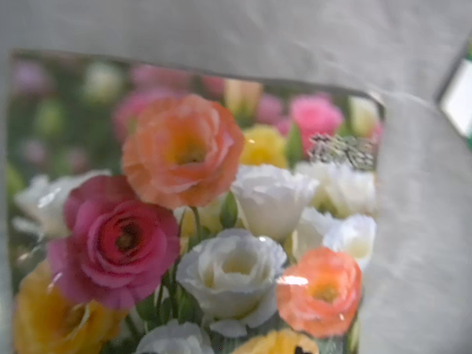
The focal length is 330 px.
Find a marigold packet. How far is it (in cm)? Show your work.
Pixel: (193, 188)
Opposite edges: (9, 262), (365, 283)
Apparent size = √((365 − 9)² + (283 − 262)²) = 357 px
True size ≈ 10.5 cm
Depth = focal length × true size / apparent size = 330 × 10.5 / 357 = 9.7 cm
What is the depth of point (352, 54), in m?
0.104
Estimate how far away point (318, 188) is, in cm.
10.2
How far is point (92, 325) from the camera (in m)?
0.084
